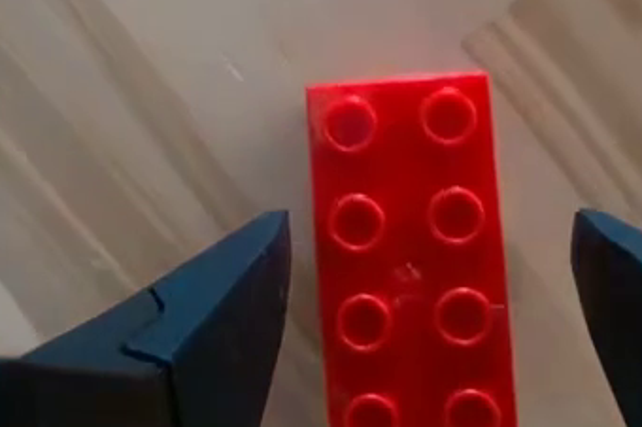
> My fingers vs the red block near (x=408, y=229): how far apart, left to right? In mm, please. Leave out the unit. Count right as positive.
-6
> How far do you have to raise or lower the gripper, in its own frame, to point straight at the red block near (x=408, y=229)? In mm, please. Leave out the unit. Positive means down.
-6
